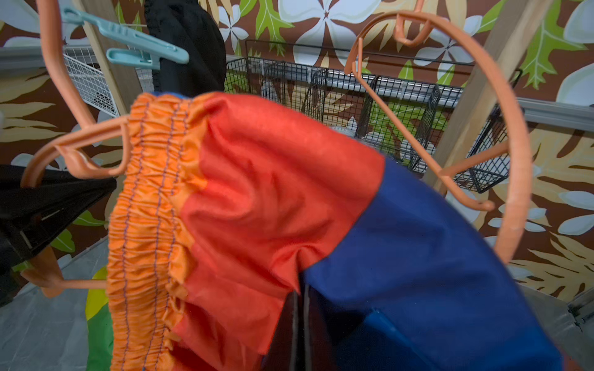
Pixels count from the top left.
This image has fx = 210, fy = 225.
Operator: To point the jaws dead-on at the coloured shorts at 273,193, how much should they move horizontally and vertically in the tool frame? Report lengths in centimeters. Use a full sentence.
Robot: Centering the claw on the coloured shorts at 273,193 means moving it 1.4 cm to the left and 4.9 cm up.
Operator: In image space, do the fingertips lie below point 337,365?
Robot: No.
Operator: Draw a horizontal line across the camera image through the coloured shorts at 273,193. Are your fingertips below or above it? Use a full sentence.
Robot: The fingertips appear below the coloured shorts at 273,193 in the camera image.
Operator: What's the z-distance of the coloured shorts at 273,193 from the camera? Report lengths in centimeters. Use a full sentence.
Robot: The coloured shorts at 273,193 appear at a camera distance of 8.1 cm.
